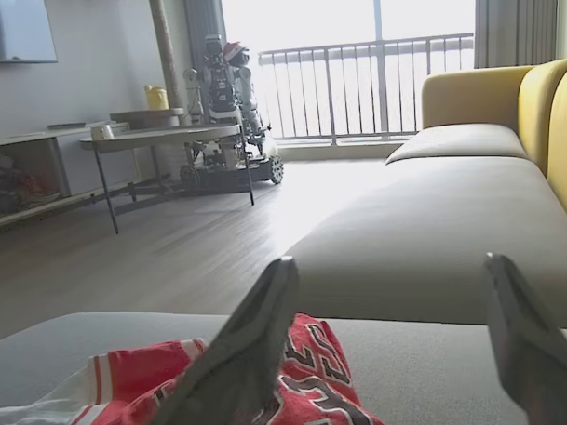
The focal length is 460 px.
Prompt: Given 3 meters, is the spot at pixel 308,199 nearer the camera than that?
A. Yes B. No
Response: A. Yes

Prompt: Could you estimate how far the spot at pixel 39,298 is from the camera?
A. 0.8 meters B. 1.8 meters
Response: B. 1.8 meters

Prompt: Depth reading at the spot at pixel 362,243?
A. 1.7 meters B. 0.8 meters
Response: B. 0.8 meters

Prompt: Camera-to-spot at pixel 394,196 range?
A. 1.9 meters B. 3.2 meters C. 1.1 meters
Response: C. 1.1 meters

Prompt: The spot at pixel 206,131 is further than the spot at pixel 79,335 by how much?
A. 3.9 meters B. 5.7 meters C. 2.7 meters D. 1.9 meters
Response: D. 1.9 meters

Prompt: What distance is the spot at pixel 249,173 from the camera at?
A. 0.6 meters B. 2.9 meters C. 0.3 meters D. 1.3 meters
Response: B. 2.9 meters

Prompt: Taking depth into account, what's the distance between the spot at pixel 79,335 and the spot at pixel 249,173?
A. 2.3 meters B. 18.0 meters C. 4.5 meters D. 9.1 meters
Response: A. 2.3 meters

